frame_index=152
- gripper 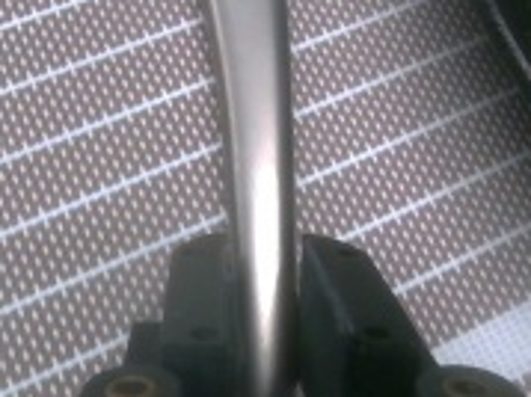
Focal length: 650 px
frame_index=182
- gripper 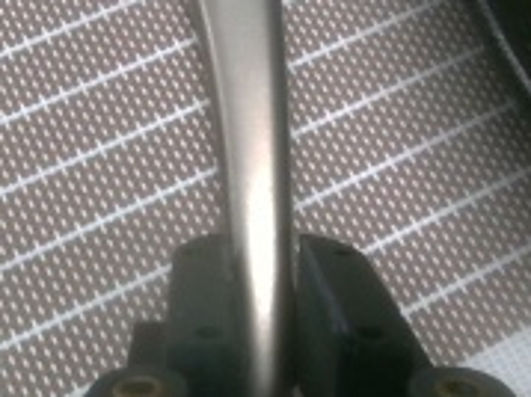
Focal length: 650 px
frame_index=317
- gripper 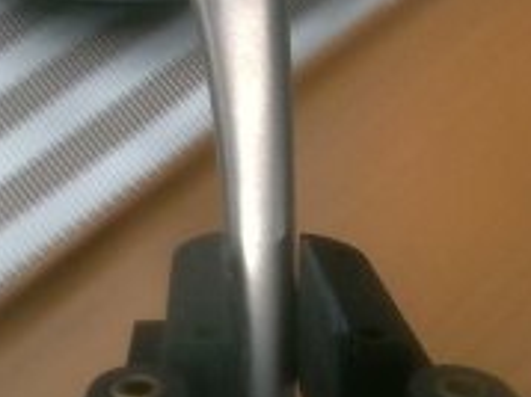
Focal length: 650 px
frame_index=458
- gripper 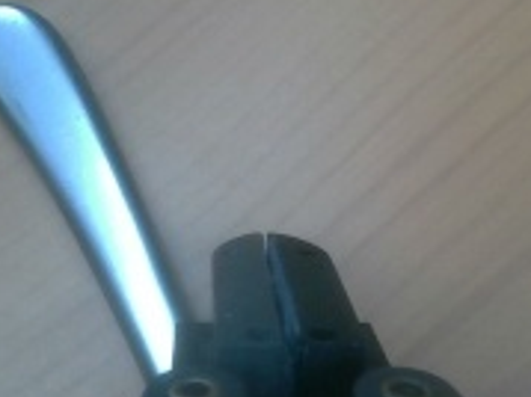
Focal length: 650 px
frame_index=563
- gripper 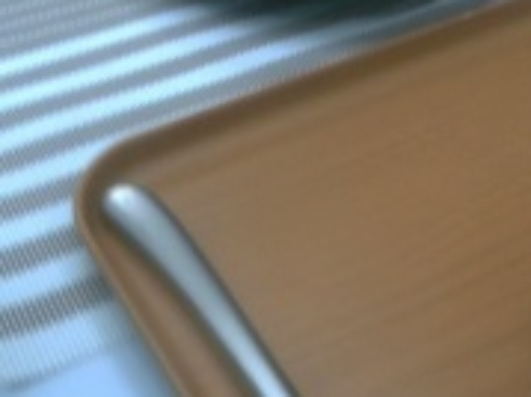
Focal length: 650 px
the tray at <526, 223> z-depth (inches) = 8.7
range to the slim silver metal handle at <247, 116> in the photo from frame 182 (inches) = 4.1
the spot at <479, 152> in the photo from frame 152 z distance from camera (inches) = 5.1
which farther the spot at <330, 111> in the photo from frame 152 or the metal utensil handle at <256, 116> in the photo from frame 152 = spot at <330, 111> in the photo from frame 152
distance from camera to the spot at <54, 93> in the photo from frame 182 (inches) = 4.6
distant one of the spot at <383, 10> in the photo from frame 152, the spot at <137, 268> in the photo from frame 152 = spot at <383, 10> in the photo from frame 152
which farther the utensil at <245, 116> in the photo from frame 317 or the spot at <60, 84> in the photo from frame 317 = spot at <60, 84> in the photo from frame 317
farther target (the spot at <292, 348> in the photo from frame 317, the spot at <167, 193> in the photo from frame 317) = spot at <167, 193> in the photo from frame 317
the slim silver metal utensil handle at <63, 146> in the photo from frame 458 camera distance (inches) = 4.6
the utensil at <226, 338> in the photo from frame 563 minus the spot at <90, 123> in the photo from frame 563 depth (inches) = -2.6
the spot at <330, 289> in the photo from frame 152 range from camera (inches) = 3.2
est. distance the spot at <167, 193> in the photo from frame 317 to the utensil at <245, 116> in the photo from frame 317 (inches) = 2.9
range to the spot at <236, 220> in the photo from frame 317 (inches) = 3.7
